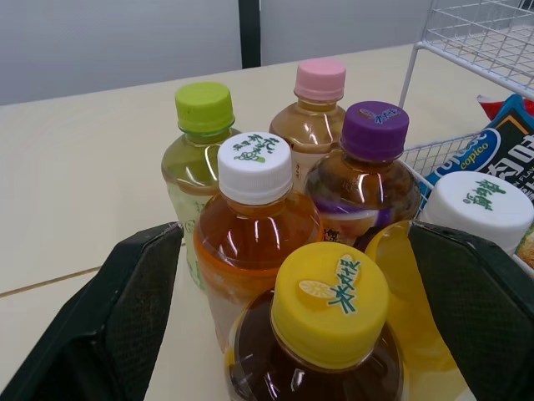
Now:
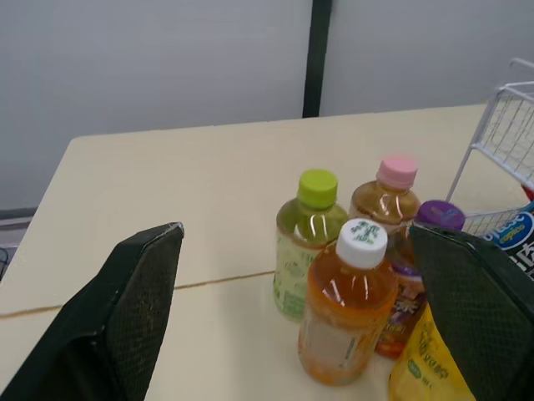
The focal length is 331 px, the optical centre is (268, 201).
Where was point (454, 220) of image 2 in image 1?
[393, 122]
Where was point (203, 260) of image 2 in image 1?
[105, 237]
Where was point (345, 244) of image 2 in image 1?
[226, 169]
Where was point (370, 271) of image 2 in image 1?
[274, 208]
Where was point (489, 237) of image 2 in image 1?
[448, 165]
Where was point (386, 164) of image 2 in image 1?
[303, 69]
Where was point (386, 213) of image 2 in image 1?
[312, 140]
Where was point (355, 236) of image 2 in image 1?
[239, 155]
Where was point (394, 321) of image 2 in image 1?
hidden
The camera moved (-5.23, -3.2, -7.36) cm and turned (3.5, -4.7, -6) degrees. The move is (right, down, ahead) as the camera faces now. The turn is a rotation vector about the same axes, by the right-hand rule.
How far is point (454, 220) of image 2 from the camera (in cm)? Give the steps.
In image 1: (393, 122)
Lens distortion: small
Without the rotation = (393, 122) rotated by (-3.5, 4.7, 6) degrees = (430, 156)
Shift in y = 156 - 220 = -64 px
Pixels from centre = 156 - 201 = -45 px
Depth = (focal length * move down - pixels from centre * move ahead) / shift = (331 * (-3.2) - (-45) * (-7.36)) / (-64) = (-1059.2 - 331.2) / (-64) = -1390.4 / (-64) = 21.7 cm
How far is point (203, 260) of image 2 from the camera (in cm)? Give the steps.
In image 1: (105, 237)
Lens distortion: small
Without the rotation = (105, 237) rotated by (-3.5, 4.7, 6) degrees = (133, 240)
Shift in x = 133 - 203 = -70 px
Pixels from centre = 133 - 268 = -135 px
Depth = (focal length * move right - pixels from centre * move ahead) / shift = (331 * (-5.23) - (-135) * (-7.36)) / (-70) = (-1731.13 - 993.6) / (-70) = -2724.73 / (-70) = 38.9 cm
